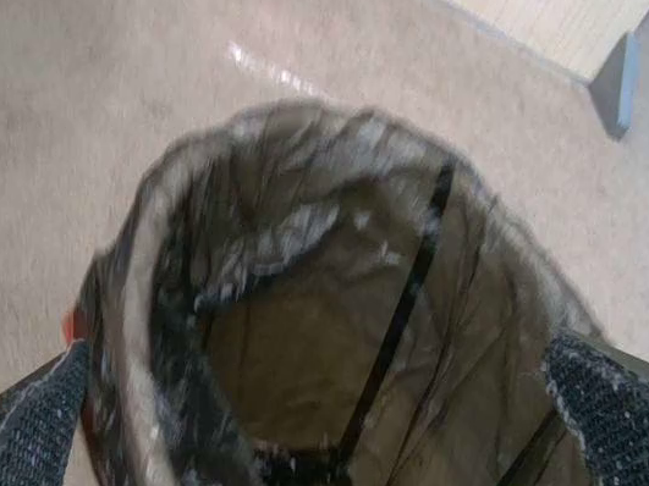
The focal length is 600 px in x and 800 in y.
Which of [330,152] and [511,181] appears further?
[511,181]

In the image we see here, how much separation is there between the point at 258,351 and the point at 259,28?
506 millimetres

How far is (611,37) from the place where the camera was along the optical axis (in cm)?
131.9

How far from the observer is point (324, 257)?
0.38 m

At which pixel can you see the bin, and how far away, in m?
(346, 451), 0.450 m

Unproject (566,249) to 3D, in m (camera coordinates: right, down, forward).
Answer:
(0.344, 0.010, 0.896)

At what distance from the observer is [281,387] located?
434mm

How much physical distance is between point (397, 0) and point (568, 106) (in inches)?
14.68

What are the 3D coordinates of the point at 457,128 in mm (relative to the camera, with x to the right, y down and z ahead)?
(197, -127, 940)

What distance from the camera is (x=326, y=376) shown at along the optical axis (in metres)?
0.43

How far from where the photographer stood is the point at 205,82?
2.346 feet

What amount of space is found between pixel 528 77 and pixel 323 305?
0.91 meters

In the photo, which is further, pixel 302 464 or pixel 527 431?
pixel 302 464

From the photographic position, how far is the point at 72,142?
0.58 metres

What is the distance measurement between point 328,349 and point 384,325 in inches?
1.68

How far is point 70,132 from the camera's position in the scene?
58.2 cm

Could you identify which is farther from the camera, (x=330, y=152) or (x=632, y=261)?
(x=632, y=261)

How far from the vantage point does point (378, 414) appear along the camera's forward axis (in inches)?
17.01
